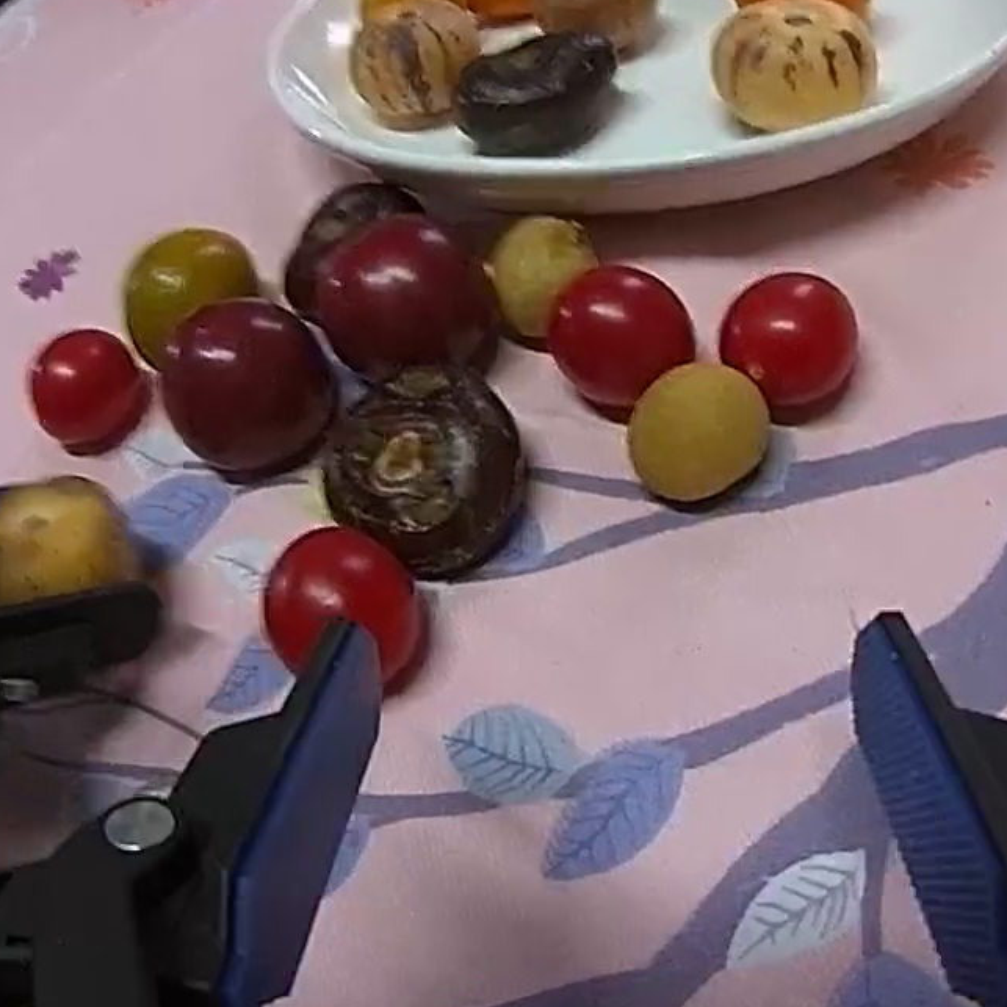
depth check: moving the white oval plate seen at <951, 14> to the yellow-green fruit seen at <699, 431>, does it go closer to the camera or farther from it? Closer.
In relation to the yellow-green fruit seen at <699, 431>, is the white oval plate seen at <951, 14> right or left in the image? Right.
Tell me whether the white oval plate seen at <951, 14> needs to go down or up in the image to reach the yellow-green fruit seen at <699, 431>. Down.
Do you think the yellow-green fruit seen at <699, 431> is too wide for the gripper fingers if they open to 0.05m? No.
